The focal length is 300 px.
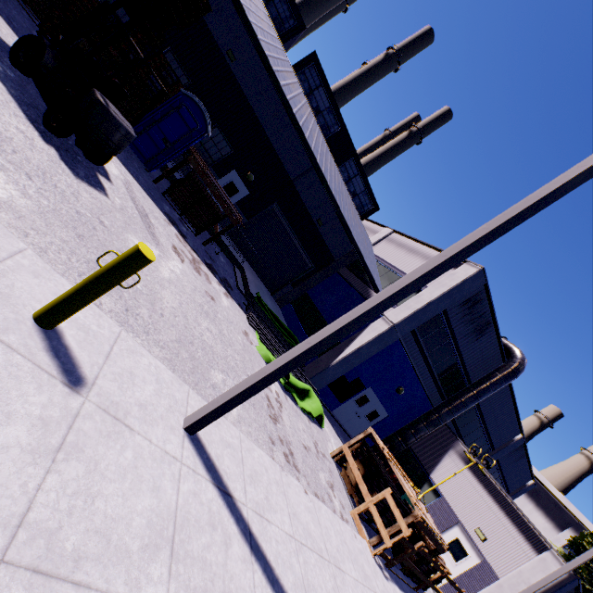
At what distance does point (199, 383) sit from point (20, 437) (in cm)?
310

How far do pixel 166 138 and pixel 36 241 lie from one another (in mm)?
8608

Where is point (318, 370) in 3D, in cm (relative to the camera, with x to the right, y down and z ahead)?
(106, 360, 1450)

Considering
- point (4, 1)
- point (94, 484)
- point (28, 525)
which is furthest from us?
point (4, 1)

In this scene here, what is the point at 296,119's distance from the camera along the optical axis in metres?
10.8

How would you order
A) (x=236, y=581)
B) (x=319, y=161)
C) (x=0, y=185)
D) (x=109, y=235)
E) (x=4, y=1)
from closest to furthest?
(x=236, y=581), (x=0, y=185), (x=109, y=235), (x=4, y=1), (x=319, y=161)

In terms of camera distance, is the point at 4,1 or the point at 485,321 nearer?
the point at 4,1

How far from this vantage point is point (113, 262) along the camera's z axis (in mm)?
2707

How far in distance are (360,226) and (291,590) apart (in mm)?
16850

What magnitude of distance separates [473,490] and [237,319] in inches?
579

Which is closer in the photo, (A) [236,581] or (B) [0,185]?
(A) [236,581]

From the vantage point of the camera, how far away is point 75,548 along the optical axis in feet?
6.51

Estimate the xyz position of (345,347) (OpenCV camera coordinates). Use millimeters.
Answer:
(2414, 2551, 14711)

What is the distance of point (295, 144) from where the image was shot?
1672cm

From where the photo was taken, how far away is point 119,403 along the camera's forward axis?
10.0 ft

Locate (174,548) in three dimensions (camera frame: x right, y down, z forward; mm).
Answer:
(-1090, 2250, 2652)

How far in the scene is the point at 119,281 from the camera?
2771 mm

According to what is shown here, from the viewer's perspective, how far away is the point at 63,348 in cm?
283

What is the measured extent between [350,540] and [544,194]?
7789 mm

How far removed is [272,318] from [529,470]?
27168 mm

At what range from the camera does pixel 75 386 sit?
2.71 metres

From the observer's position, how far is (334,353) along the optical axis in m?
14.8

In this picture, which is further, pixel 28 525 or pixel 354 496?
pixel 354 496
